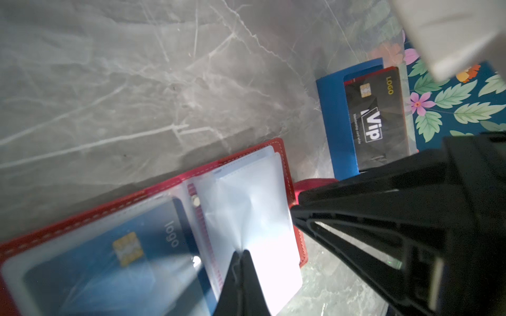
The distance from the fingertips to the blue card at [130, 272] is 5 centimeters.
